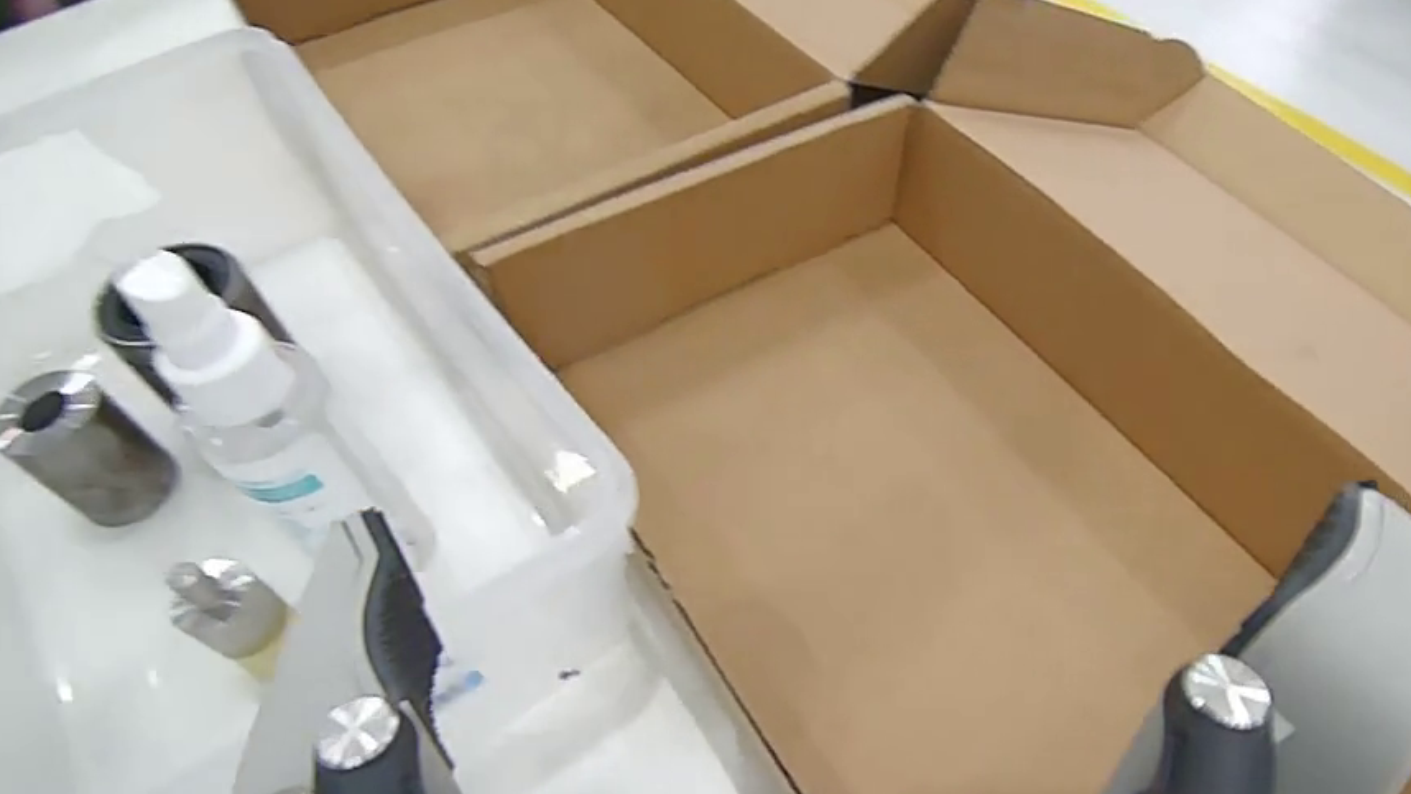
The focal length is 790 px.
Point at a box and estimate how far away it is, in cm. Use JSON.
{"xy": [980, 393], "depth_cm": 35.6}
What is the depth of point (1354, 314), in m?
0.372
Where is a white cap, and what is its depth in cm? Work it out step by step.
Pixel: (221, 364)
Edges: (146, 258), (259, 416)
Size in pixels = sqrt((259 - 146)**2 + (416 - 258)**2) = 194 px
True size ~ 4.7 cm
Distance = focal length * true size / size in pixels = 790 * 4.7 / 194 = 19.1 cm
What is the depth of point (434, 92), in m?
0.458
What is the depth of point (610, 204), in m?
0.313
